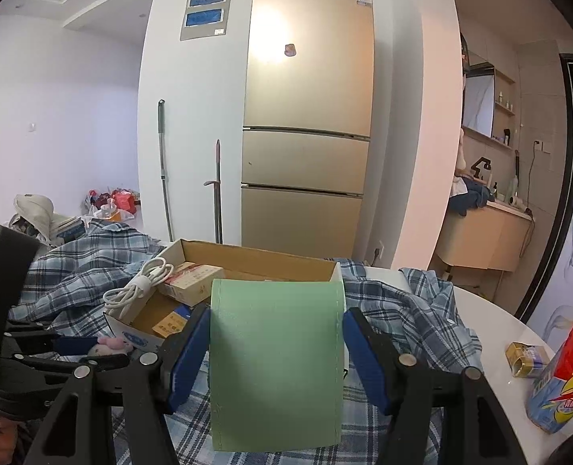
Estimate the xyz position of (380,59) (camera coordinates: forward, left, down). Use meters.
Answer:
(1.184, -0.601, -1.105)

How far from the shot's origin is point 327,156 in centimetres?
95.8

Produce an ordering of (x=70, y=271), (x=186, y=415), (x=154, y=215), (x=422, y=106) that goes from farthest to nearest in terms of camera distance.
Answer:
1. (x=154, y=215)
2. (x=422, y=106)
3. (x=70, y=271)
4. (x=186, y=415)

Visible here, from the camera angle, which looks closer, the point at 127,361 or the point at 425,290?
the point at 127,361

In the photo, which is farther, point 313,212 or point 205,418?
point 313,212

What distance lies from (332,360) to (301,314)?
30mm

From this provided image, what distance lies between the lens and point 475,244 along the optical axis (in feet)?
3.61

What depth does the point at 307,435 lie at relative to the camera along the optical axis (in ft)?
0.30

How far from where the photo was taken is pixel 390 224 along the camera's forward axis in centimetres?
127.2

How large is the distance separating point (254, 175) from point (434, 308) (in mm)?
874

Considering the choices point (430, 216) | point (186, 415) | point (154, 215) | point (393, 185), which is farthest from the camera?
point (154, 215)

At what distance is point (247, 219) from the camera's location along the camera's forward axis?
1091 millimetres

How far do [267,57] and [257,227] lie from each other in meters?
0.75

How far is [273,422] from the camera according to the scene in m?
0.10

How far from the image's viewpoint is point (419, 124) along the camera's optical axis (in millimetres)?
947

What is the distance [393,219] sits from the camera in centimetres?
124.6

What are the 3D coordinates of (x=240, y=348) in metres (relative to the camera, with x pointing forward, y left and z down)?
(0.109, 0.022, 0.056)

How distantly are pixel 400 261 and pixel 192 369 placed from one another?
129.4cm

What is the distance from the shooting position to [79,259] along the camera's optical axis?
29.7 centimetres

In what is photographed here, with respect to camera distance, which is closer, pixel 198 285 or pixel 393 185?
pixel 198 285

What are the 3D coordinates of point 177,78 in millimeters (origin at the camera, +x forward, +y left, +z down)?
(1284, 705, -1044)

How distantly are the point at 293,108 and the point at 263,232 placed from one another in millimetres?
556

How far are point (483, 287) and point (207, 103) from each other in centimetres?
260.6
